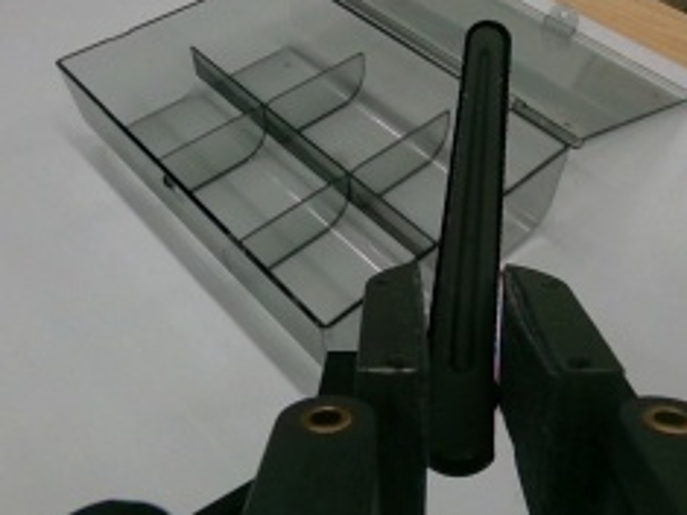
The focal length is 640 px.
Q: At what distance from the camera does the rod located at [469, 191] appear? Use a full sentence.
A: The range from the camera to the rod located at [469, 191] is 4.9 inches.
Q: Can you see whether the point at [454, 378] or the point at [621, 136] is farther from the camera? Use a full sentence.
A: In this photo, of the point at [454, 378] and the point at [621, 136], the more distant one is the point at [621, 136].
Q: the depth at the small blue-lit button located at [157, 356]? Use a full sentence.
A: There isn't a small blue-lit button in this view.
